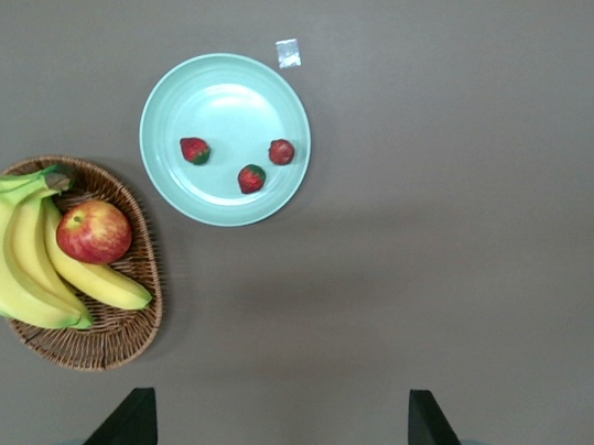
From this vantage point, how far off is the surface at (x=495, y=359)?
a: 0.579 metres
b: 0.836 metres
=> a
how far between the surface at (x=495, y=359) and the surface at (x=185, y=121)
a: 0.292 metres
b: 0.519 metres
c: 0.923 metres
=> b
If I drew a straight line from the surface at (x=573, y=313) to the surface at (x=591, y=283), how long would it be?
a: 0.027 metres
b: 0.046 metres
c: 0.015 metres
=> b
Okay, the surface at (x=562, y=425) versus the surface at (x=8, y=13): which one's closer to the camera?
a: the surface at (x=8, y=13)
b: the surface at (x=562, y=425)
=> a
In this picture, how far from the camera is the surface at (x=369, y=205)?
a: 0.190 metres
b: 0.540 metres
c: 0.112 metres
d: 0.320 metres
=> b
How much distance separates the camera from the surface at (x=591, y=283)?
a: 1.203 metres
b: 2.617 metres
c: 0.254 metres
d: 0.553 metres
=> d
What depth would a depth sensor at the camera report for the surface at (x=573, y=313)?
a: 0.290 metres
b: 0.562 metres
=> b
